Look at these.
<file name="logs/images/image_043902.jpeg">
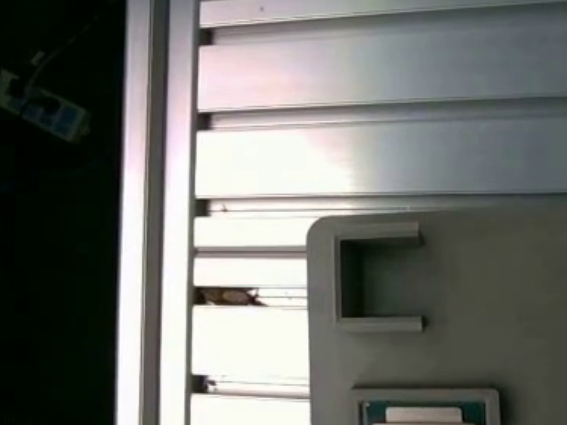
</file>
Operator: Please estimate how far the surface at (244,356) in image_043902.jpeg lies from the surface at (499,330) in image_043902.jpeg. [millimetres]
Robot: 107 mm
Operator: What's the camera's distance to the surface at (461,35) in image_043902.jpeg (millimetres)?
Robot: 255 mm
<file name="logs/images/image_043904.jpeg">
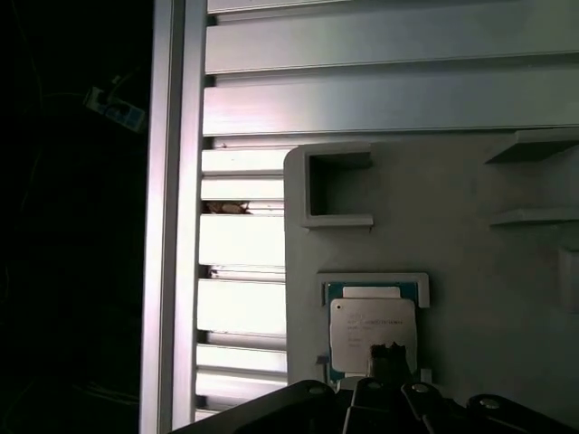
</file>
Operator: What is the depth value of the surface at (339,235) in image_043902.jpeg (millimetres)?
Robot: 213 mm
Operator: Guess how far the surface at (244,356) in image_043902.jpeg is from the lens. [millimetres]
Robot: 257 mm
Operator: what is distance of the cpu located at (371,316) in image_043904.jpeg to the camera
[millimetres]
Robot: 177 mm
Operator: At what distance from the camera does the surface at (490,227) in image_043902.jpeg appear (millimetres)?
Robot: 234 mm
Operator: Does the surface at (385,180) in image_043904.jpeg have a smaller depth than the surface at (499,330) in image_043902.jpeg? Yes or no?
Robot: yes
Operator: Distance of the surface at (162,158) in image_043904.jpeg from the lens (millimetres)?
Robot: 221 mm
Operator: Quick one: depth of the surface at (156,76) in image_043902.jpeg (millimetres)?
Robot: 281 mm
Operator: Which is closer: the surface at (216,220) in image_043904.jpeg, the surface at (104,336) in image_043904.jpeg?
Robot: the surface at (216,220) in image_043904.jpeg
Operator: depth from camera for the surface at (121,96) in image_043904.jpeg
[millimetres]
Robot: 1113 mm
